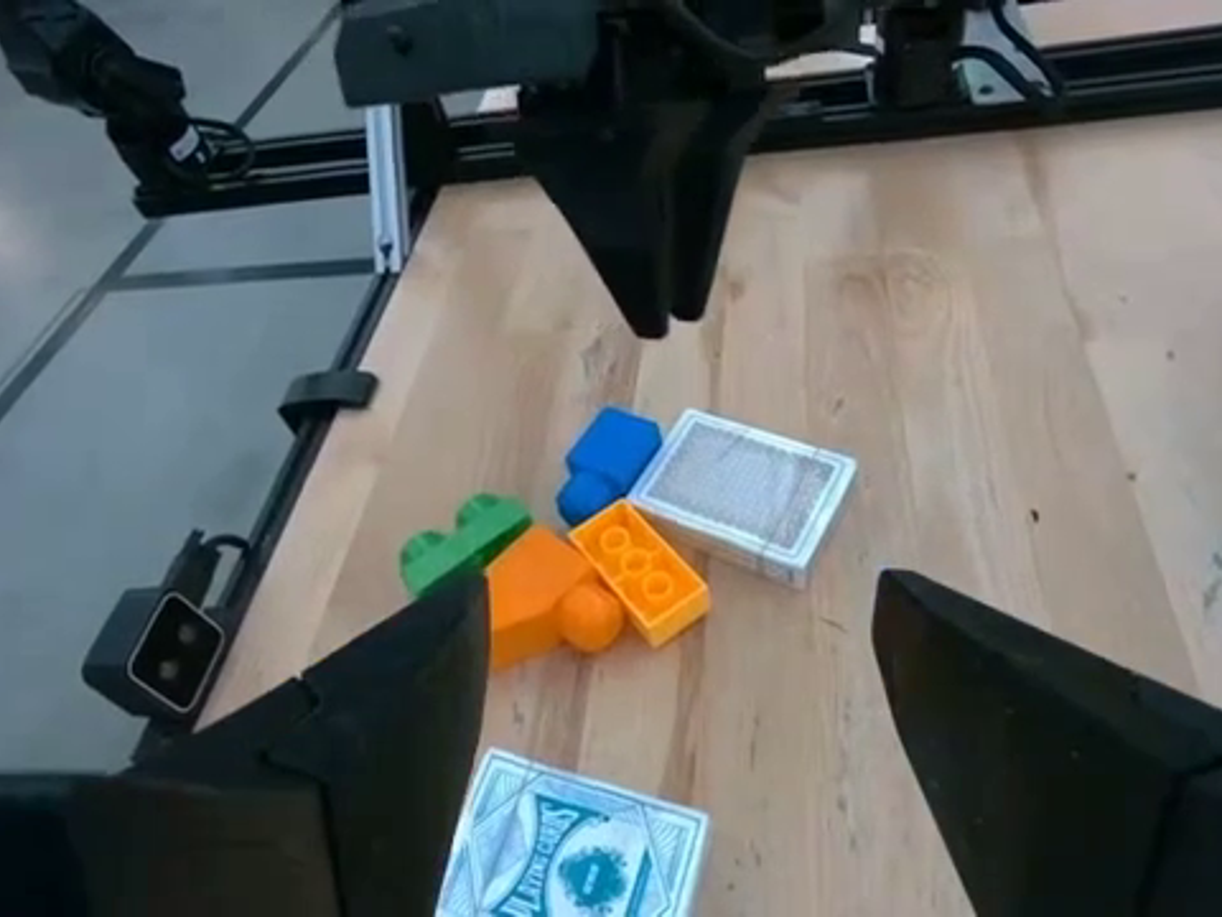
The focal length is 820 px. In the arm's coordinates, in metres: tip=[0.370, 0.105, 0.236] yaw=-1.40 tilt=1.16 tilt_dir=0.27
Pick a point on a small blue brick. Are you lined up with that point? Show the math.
Small blue brick: at (622, 441)
Spot straight below the gripper: below the image
Gap right in the image ≈ -0.041 m
Gap up in the image ≈ 0.225 m
Image right, in the arm's axes = (cos(yaw), sin(yaw)) = (cos(-1.40), sin(-1.40)) = (0.170, -0.985)
Image up, in the arm's axes = (-sin(yaw), cos(yaw)) = (0.985, 0.170)
Move = gap right × image right + gap up × image up = -0.041 × (0.170, -0.985) + 0.225 × (0.985, 0.170) = (0.215, 0.079) m
Goal = tip + move = (0.370, 0.105) + (0.215, 0.079) = (0.585, 0.184) m
Distance to move = √(0.215² + 0.079²) = 0.229 m
Lined up (within 0.02 m)? 0.229 ≥ 0.02, so no
